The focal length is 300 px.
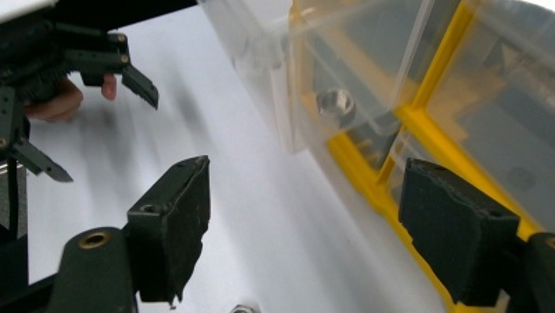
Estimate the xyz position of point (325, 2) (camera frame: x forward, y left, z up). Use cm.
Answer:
(19.4, -3.1, 10.0)

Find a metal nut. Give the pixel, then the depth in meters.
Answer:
(336, 104), 0.144 meters

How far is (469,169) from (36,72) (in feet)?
0.988

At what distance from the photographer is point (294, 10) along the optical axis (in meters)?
0.229

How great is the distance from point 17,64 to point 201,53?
0.700 ft

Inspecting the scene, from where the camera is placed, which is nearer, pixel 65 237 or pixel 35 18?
pixel 35 18

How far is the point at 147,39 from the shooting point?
0.419 metres

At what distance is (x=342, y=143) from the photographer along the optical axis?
28.2 centimetres

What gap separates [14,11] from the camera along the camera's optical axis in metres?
0.192

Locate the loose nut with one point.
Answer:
[243, 312]

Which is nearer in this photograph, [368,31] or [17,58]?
[368,31]

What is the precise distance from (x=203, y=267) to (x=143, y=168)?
0.125 metres

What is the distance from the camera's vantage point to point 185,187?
0.079m

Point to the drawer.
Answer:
(343, 50)

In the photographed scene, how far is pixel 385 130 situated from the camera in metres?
0.197

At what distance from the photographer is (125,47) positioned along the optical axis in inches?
10.60

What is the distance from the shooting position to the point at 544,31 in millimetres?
96

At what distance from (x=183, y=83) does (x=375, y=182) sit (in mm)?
255

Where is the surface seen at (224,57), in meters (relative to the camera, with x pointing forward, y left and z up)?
(0.393, 0.070, 0.130)

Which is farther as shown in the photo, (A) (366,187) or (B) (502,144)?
(A) (366,187)
